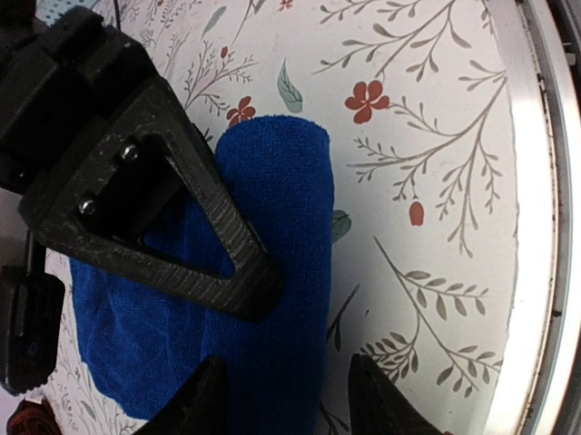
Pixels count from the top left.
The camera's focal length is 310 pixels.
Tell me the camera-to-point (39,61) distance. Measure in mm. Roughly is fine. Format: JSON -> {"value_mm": 60}
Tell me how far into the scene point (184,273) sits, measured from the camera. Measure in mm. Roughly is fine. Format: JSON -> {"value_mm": 87}
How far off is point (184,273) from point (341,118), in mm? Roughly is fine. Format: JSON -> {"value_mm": 83}
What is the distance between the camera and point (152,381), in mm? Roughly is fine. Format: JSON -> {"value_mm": 137}
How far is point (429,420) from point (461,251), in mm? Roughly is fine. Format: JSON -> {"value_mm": 64}
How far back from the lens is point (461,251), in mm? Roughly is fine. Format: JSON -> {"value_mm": 93}
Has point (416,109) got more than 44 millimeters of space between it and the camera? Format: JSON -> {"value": true}
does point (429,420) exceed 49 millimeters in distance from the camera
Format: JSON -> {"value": true}
